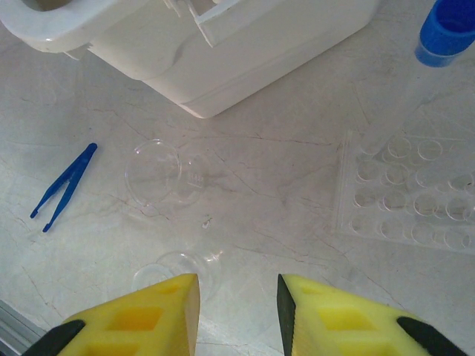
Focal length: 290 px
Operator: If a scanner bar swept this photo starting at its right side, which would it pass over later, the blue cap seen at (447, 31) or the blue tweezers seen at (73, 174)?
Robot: The blue tweezers.
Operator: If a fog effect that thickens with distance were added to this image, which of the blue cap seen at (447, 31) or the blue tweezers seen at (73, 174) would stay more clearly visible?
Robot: The blue cap.
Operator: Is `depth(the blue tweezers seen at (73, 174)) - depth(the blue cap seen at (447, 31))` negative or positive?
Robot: Positive.
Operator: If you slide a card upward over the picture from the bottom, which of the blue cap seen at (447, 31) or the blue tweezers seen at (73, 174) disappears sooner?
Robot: The blue tweezers.
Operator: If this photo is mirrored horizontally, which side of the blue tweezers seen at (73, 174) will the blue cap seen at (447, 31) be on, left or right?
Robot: Left.
